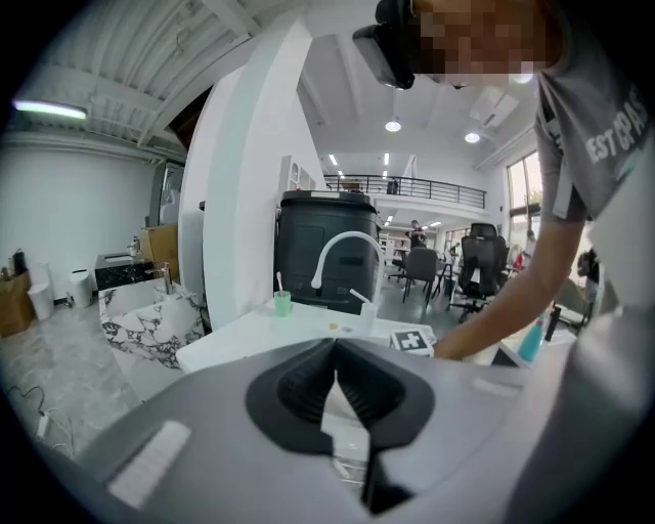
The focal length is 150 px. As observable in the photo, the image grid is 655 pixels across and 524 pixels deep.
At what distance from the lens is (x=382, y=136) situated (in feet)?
16.382

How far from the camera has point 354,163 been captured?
6.196 metres

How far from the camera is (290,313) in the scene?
2.041ft

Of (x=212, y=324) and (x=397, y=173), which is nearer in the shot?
(x=212, y=324)

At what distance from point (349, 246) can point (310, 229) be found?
0.211 m

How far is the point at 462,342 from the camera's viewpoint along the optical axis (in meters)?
0.214

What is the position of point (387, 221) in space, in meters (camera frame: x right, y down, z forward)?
(2.582, -1.833, 6.775)

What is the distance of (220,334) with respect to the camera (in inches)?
15.87

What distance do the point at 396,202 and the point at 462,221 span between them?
307.7 cm

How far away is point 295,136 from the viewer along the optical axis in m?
2.040

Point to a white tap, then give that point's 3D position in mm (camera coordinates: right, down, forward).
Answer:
(326,251), at (-13, -30, 463)

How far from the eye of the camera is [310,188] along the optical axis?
2593mm

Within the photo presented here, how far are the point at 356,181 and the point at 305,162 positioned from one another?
4347 millimetres

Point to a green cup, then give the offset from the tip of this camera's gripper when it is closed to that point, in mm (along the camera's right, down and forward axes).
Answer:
(281, 304), offset (-205, 120, 479)

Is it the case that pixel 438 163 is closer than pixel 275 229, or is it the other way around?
pixel 275 229

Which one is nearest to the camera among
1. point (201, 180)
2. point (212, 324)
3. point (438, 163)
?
point (212, 324)

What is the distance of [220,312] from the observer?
56.8 cm

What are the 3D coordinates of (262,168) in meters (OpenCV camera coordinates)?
(-0.284, -0.384, 0.551)

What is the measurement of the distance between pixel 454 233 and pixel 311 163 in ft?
20.741
